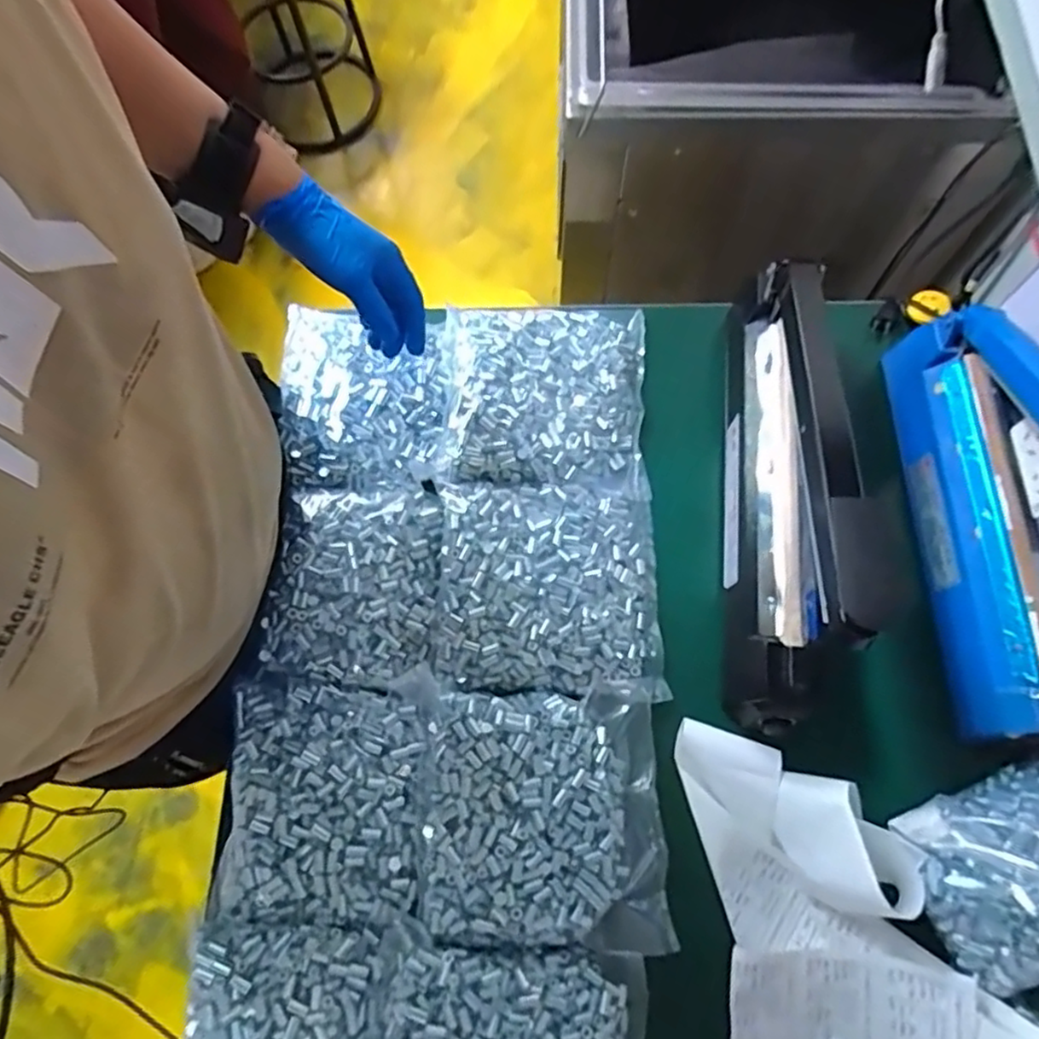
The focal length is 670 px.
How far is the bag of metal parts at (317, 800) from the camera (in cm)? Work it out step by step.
Edge pixels: (313, 678), (313, 923)
True size ≈ 21.3 cm
Size in pixels = 923 − 678 = 245 px
Depth = focal length × true size / size in pixels = 670 × 21.3 / 245 = 58.2 cm
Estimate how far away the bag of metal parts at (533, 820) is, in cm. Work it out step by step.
Edge pixels: (547, 693), (549, 947)
True size ≈ 22.0 cm
Size in pixels = √((549 − 547)² + (947 − 693)²) = 254 px
Depth = focal length × true size / size in pixels = 670 × 22.0 / 254 = 58.0 cm
